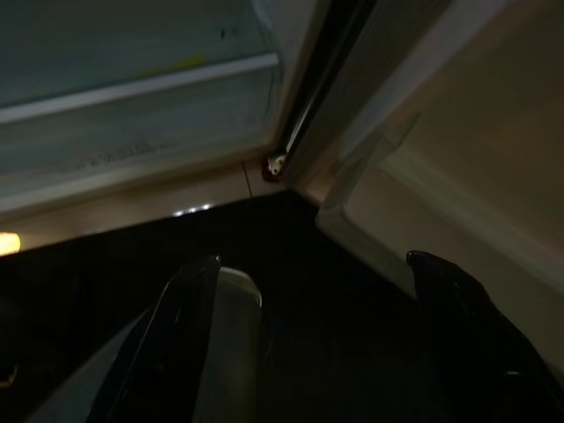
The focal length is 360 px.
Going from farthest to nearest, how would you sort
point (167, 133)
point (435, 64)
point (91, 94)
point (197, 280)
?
point (167, 133)
point (91, 94)
point (435, 64)
point (197, 280)

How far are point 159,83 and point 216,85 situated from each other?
58mm

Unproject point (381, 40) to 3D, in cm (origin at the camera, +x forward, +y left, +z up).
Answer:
(19.8, -5.5, 9.3)

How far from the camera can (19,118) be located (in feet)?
1.050

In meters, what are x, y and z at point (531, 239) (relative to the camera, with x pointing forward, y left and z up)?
(0.304, -0.214, -0.027)

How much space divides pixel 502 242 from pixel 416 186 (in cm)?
9.9

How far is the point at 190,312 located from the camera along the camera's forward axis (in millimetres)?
82

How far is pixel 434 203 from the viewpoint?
0.943 feet

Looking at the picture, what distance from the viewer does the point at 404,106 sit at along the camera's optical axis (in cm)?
18.7

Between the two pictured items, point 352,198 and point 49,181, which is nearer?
point 352,198

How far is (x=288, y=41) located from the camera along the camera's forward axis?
13.48 inches

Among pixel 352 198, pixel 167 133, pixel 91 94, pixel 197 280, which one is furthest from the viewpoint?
pixel 167 133

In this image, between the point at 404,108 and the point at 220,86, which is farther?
the point at 220,86

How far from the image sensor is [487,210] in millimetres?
299

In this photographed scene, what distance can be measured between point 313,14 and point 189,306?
0.864 ft

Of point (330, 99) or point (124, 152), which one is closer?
point (330, 99)

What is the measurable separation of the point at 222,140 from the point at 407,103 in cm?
40.2

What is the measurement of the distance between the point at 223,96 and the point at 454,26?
0.295m

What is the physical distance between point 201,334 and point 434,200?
0.250 m

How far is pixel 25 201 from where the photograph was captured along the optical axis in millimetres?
544

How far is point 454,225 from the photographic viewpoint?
0.291m

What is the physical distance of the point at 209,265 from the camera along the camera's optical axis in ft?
0.326

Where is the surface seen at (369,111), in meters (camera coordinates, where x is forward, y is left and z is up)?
(0.241, -0.059, 0.065)
